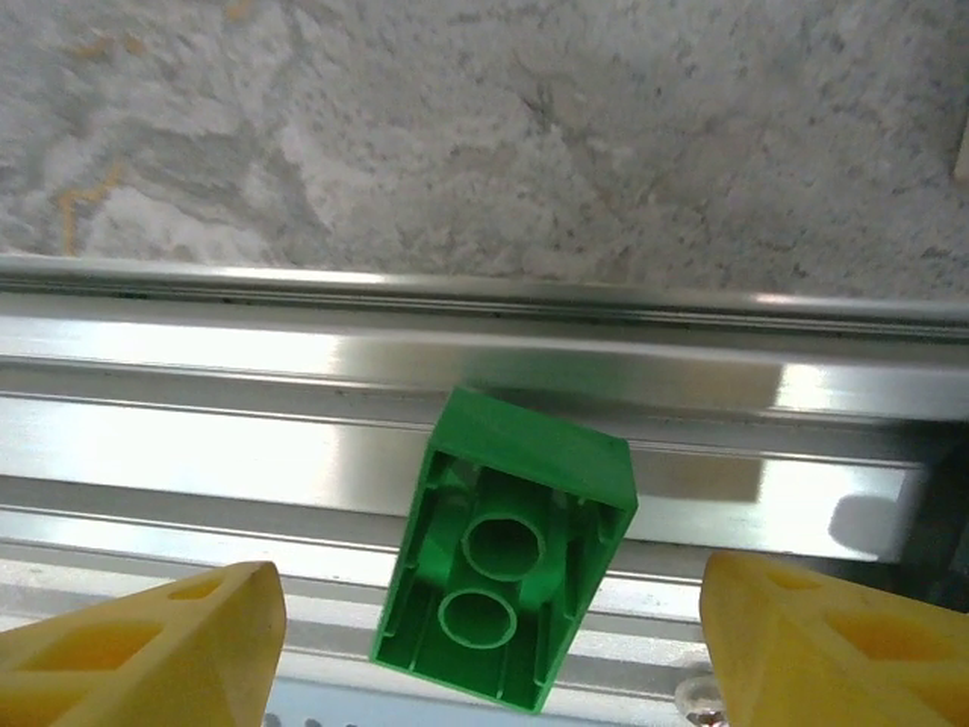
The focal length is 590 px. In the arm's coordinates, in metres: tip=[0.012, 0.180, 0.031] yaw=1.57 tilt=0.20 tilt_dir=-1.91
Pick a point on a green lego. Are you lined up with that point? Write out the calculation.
Green lego: at (507, 568)
Going straight down, the gripper lands at: (493, 588)
Error right in the picture ≈ 0.003 m
Error up in the picture ≈ 0.007 m
Picture right, in the arm's axes = (cos(yaw), sin(yaw)) = (cos(1.57), sin(1.57)) = (0.001, 1.000)
Picture up, in the arm's axes = (-sin(yaw), cos(yaw)) = (-1.000, 0.001)
Move = error right × picture right + error up × picture up = 0.003 × (0.001, 1.000) + 0.007 × (-1.000, 0.001) = (-0.007, 0.003) m
Goal = tip + move = (0.012, 0.180) + (-0.007, 0.003) = (0.005, 0.183) m
Distance to move = √((-0.007)² + 0.003²) = 0.008 m
Lined up (within 0.02 m)? 0.008 < 0.02, so yes
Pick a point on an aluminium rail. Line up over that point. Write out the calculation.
Aluminium rail: at (227, 379)
Going straight down, the gripper lands at: (493, 588)
Error right in the picture ≈ -0.054 m
Error up in the picture ≈ 0.024 m
Picture right, in the arm's axes = (cos(yaw), sin(yaw)) = (cos(1.57), sin(1.57)) = (0.001, 1.000)
Picture up, in the arm's axes = (-sin(yaw), cos(yaw)) = (-1.000, 0.001)
Move = error right × picture right + error up × picture up = -0.054 × (0.001, 1.000) + 0.024 × (-1.000, 0.001) = (-0.024, -0.054) m
Goal = tip + move = (0.012, 0.180) + (-0.024, -0.054) = (-0.012, 0.126) m
Distance to move = √((-0.024)² + (-0.054)²) = 0.059 m
Lined up to begin with (within 0.02 m)? 0.059 ≥ 0.02, so no
